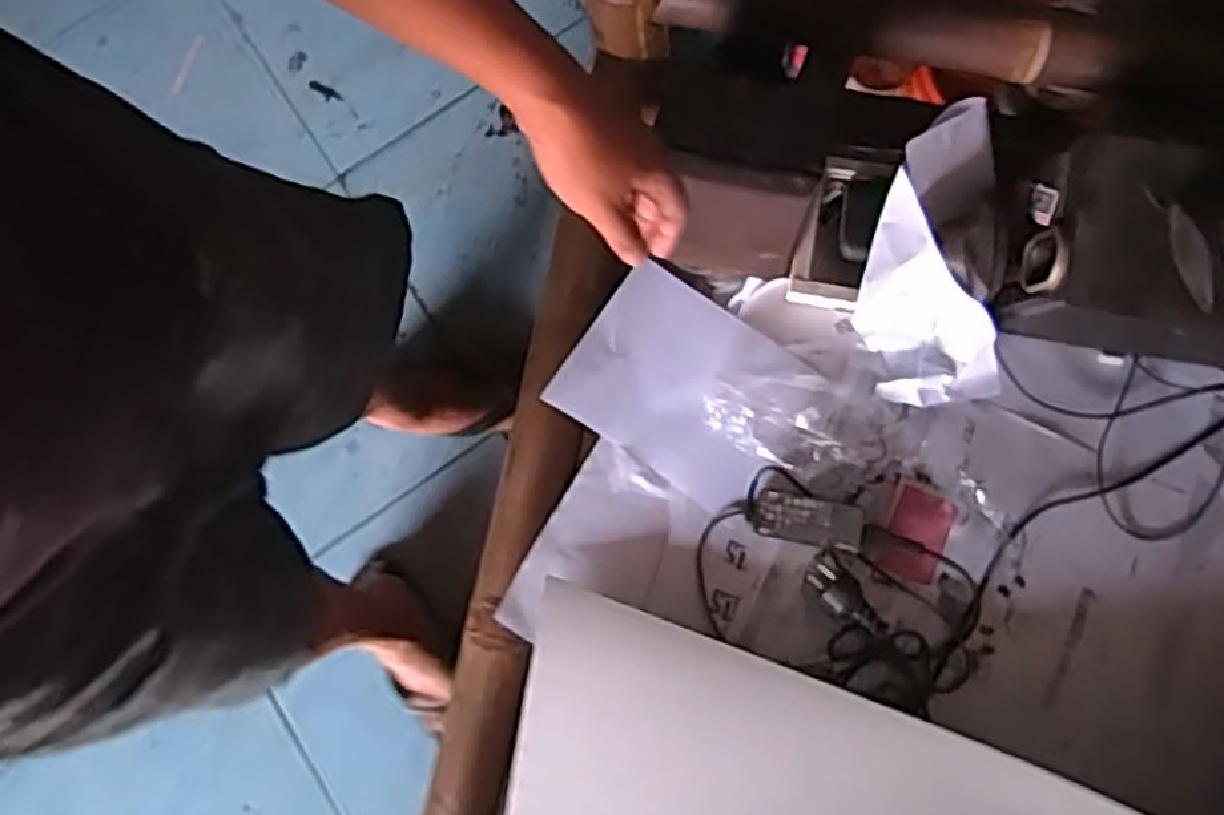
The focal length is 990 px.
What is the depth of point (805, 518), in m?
0.836
